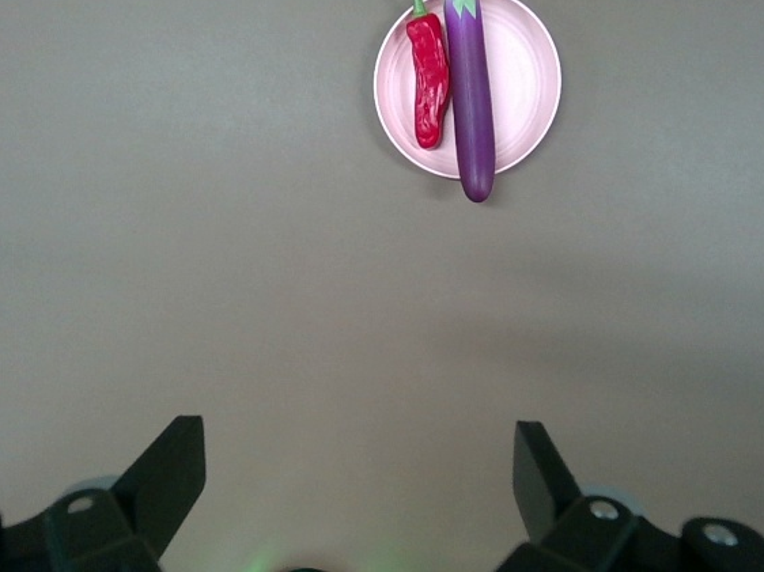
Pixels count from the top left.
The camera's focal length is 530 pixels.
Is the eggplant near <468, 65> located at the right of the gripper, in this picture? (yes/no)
yes
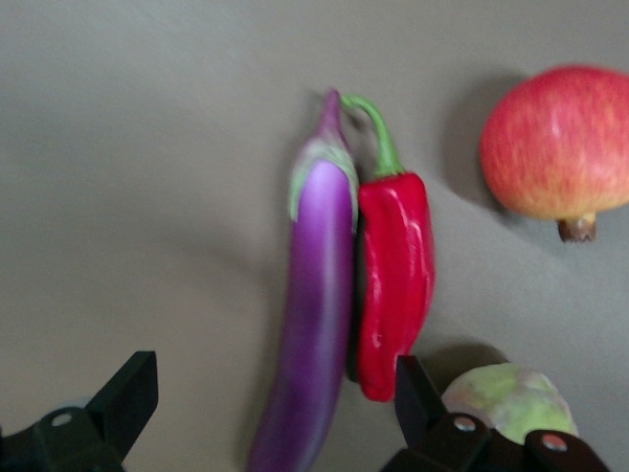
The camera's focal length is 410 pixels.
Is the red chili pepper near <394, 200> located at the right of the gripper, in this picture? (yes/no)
yes
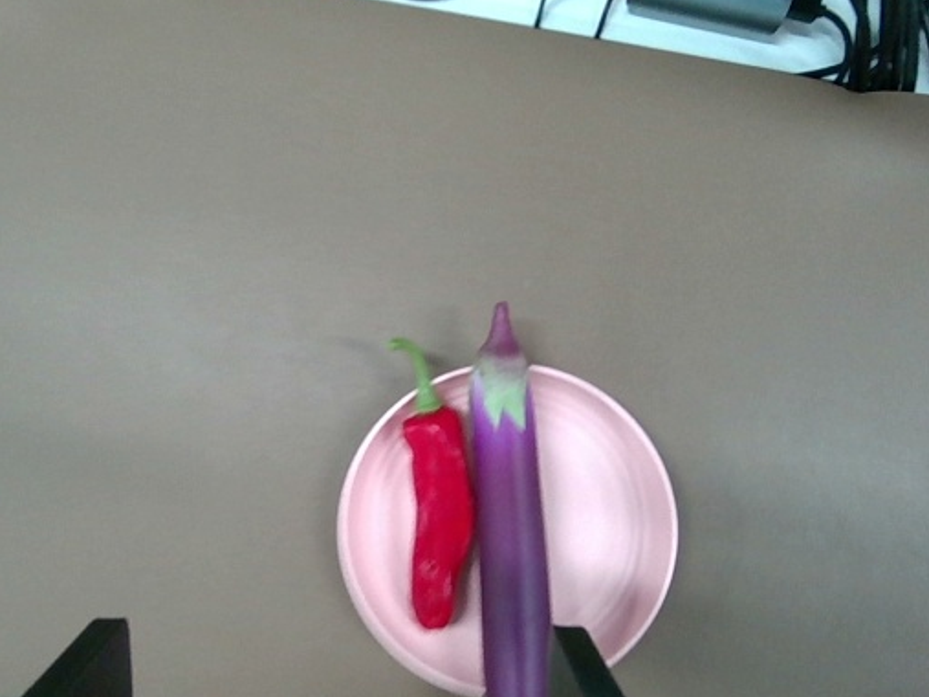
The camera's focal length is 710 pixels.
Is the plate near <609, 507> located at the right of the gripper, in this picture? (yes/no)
yes
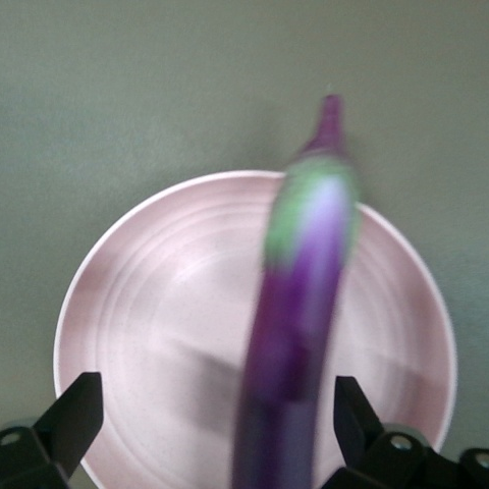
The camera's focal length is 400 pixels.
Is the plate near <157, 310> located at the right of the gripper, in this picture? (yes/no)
no
